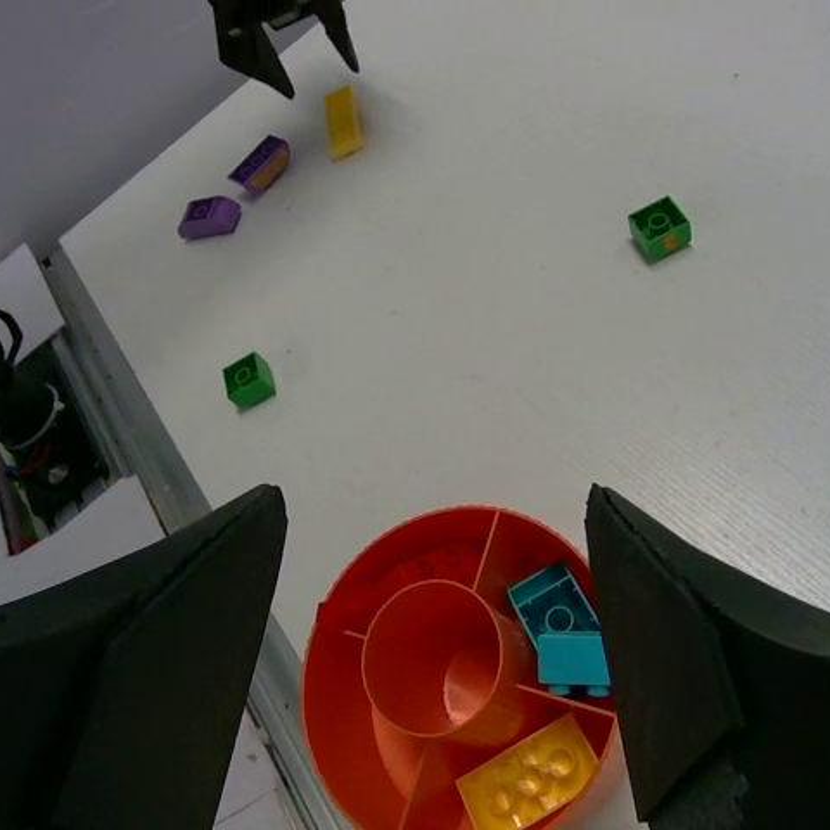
Input: Which vertical edge of the picture, left or right, is nearest to the green lego at (661,225)?
Output: right
Input: If I push the yellow lego at (545,770) from its right side, will it move toward the centre or away from the centre of the photo?
Output: toward the centre
